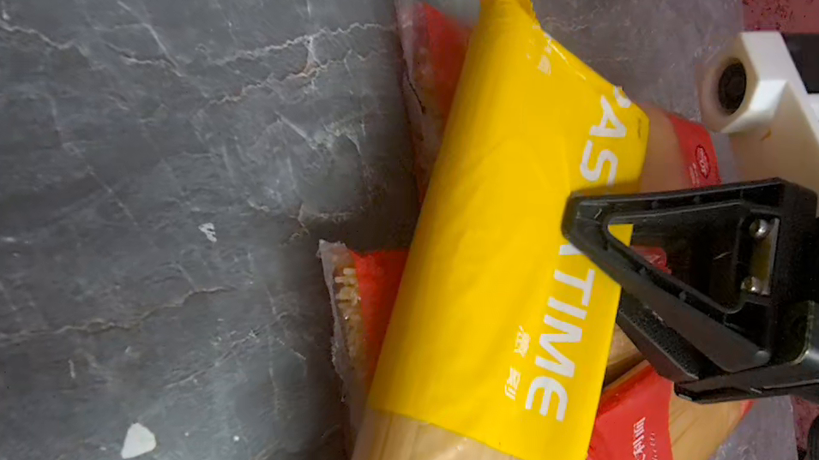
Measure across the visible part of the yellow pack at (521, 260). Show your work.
Real size ≈ 13.8 cm
Endpoints: (473, 439), (576, 59)
Apparent size = √((576 − 473)² + (439 − 59)²) = 394 px
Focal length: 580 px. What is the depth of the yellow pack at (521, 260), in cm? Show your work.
Depth = focal length × real size / apparent size = 580 × 13.8 / 394 = 20.3 cm
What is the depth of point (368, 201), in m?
0.219
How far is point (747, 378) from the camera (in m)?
0.209
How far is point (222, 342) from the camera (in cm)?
17.5
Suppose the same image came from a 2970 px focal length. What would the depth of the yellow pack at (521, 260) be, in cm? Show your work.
Depth = focal length × real size / apparent size = 2970 × 13.8 / 394 = 104.0 cm
